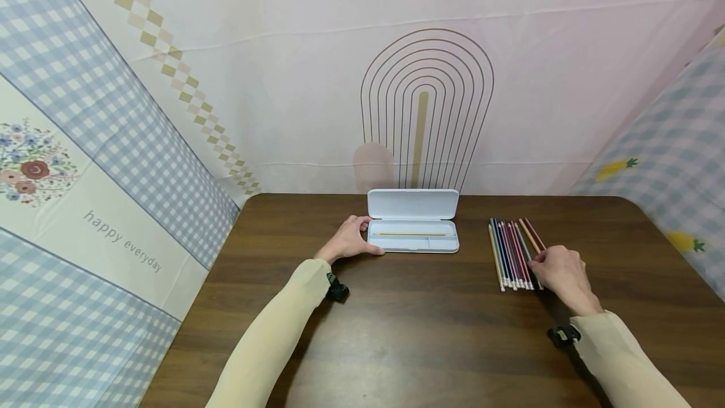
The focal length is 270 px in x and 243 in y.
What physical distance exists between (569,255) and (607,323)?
0.130 m

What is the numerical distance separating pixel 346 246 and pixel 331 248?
3.2cm

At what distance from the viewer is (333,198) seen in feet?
2.503

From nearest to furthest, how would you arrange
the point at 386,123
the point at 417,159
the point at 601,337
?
the point at 601,337
the point at 386,123
the point at 417,159

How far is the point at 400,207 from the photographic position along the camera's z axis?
0.635 meters

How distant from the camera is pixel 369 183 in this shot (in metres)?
0.709

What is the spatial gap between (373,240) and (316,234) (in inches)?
5.68

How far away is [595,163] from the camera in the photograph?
1.982 feet

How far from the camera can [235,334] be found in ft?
1.663

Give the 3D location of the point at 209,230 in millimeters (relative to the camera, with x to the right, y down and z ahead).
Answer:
(-336, 65, 604)

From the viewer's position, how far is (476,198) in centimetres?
74.0

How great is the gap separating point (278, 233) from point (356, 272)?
230mm

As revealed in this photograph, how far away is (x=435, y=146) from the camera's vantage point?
1.993ft

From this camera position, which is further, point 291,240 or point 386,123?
point 291,240

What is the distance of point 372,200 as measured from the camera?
2.065 ft

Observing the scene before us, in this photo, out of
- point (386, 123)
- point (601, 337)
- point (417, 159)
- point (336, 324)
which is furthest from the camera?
point (417, 159)

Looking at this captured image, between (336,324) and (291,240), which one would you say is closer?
(336,324)

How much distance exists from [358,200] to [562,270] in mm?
478

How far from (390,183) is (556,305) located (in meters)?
0.440

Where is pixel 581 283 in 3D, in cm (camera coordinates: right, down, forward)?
(35.1, 13.8, 42.9)

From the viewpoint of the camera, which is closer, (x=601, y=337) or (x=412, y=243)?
(x=601, y=337)

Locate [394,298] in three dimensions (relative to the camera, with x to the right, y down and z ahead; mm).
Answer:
(67, 205, 529)

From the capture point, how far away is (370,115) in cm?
55.4
